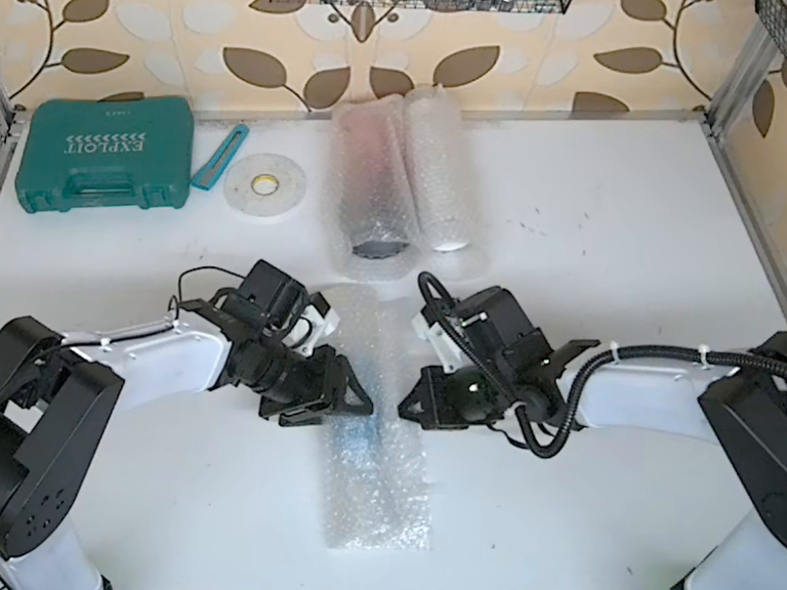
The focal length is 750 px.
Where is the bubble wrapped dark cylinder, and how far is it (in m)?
(379, 202), 0.995 m
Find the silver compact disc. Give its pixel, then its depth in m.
(267, 182), 1.141 m
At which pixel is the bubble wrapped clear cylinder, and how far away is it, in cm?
(440, 176), 104.9 cm
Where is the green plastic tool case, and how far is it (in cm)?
(139, 153), 111.9 cm
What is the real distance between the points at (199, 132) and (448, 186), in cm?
41.6
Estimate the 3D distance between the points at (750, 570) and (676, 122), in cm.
81.6
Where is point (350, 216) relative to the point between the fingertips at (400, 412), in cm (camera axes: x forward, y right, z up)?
7.8, -5.6, 23.5
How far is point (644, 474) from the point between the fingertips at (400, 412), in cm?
28.4
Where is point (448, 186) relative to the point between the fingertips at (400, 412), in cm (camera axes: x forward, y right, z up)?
12.2, 8.0, 27.4
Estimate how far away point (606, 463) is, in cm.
87.3
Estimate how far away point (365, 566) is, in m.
0.809
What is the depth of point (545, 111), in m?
1.262
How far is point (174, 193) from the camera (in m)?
1.084
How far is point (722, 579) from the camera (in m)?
0.607
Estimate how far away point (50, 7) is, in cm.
110.9
